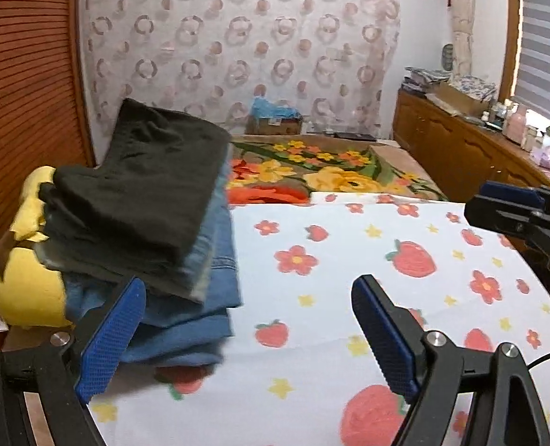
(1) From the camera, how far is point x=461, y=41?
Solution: Maybe 142.8 centimeters.
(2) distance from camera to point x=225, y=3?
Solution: It's roughly 141.1 centimeters from the lens.
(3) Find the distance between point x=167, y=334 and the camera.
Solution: It's roughly 20.5 centimeters from the lens.
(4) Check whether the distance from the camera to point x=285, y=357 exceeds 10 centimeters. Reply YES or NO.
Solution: YES
